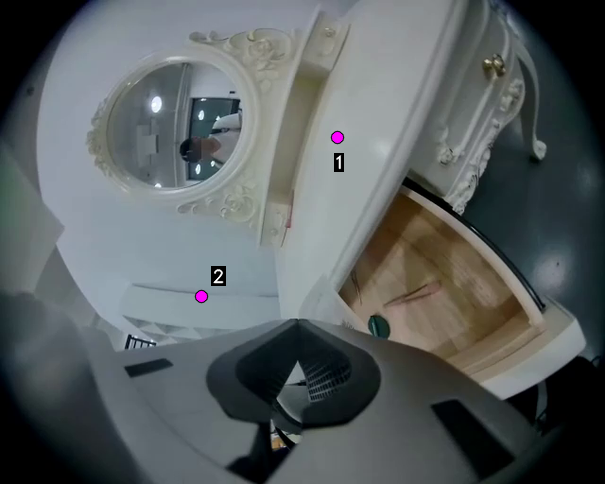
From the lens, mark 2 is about 89 cm away.
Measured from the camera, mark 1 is 19 cm away.
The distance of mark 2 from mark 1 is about 116 cm.
